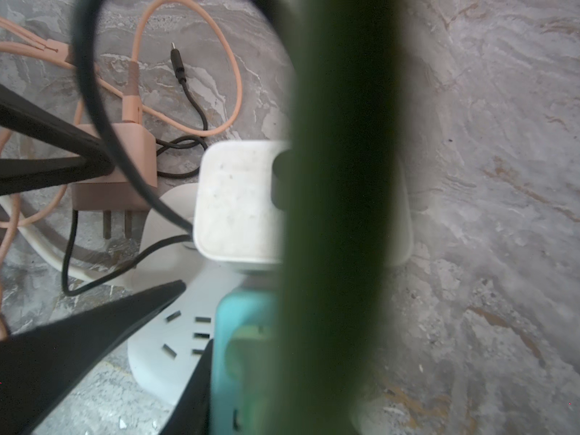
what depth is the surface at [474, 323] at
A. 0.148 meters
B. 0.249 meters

A. 0.148 meters

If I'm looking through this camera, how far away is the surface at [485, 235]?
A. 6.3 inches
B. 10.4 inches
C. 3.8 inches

A. 6.3 inches

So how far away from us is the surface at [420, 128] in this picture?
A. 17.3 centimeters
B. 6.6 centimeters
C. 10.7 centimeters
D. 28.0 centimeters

A. 17.3 centimeters

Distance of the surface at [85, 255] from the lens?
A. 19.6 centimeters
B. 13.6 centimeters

B. 13.6 centimeters

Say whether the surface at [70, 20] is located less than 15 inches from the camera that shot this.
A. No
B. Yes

B. Yes

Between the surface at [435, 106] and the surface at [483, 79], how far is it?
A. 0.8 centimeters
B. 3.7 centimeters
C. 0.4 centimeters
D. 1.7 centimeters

B. 3.7 centimeters

